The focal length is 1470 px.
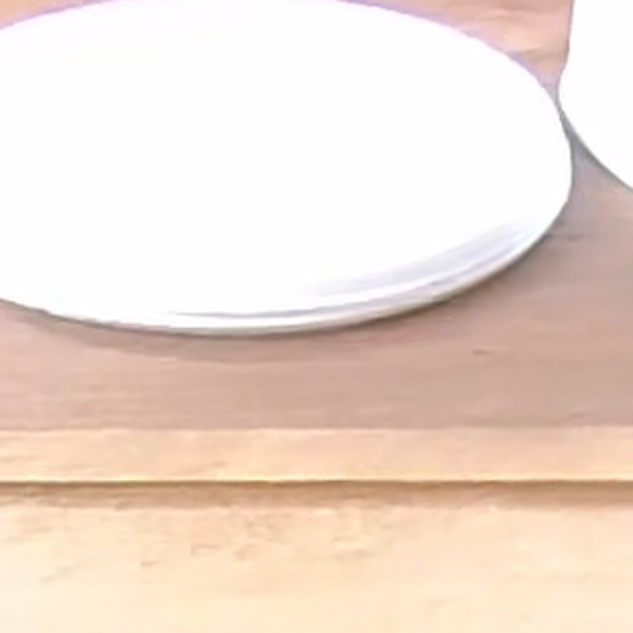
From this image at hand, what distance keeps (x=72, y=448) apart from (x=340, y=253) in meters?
0.090

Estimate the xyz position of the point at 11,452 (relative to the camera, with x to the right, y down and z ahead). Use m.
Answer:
(-0.060, 0.027, 0.284)

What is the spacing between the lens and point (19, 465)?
282 mm

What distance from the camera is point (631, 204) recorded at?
374 mm

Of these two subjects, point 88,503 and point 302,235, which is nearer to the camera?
point 88,503

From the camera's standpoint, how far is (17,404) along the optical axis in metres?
0.296

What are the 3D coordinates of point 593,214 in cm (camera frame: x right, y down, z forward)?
(6.8, -2.5, 36.7)

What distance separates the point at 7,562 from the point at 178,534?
0.103ft

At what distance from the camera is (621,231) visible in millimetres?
362

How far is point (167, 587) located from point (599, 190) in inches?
6.85

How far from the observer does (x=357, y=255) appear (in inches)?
13.53

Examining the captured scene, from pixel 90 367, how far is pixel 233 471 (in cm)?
4.5

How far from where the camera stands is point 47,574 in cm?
26.1

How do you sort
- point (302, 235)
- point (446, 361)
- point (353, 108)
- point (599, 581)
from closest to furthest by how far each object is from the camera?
point (599, 581) → point (446, 361) → point (302, 235) → point (353, 108)

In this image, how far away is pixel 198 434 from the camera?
29.0 cm

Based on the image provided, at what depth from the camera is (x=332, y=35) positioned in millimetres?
423

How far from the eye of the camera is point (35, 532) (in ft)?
0.881

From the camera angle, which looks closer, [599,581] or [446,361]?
[599,581]

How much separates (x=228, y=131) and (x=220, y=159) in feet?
0.043

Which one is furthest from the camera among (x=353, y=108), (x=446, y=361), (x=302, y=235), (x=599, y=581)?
(x=353, y=108)

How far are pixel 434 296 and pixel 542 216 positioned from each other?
44 mm

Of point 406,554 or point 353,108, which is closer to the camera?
point 406,554

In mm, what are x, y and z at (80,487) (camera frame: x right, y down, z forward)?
(-45, 33, 277)
